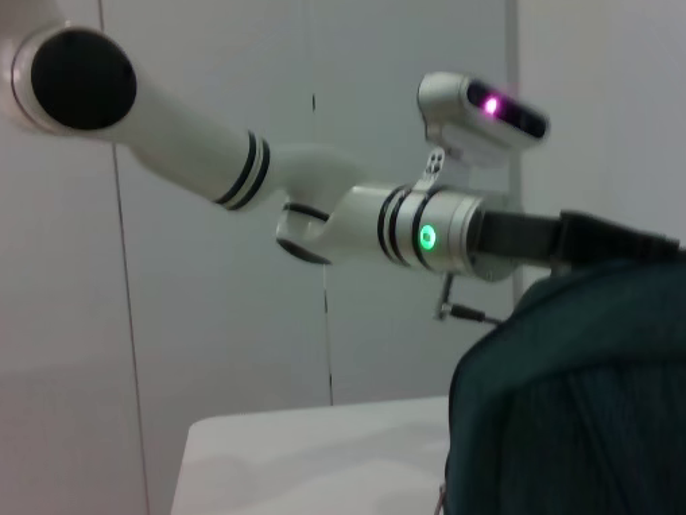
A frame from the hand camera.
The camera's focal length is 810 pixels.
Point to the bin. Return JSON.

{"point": null}

Find the bag. Give the pixel, then the depth in centimetres. Return JSON.

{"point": [620, 430], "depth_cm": 26.6}

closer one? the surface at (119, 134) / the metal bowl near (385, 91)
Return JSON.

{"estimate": null}

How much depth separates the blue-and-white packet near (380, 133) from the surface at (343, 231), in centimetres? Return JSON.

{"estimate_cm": null}

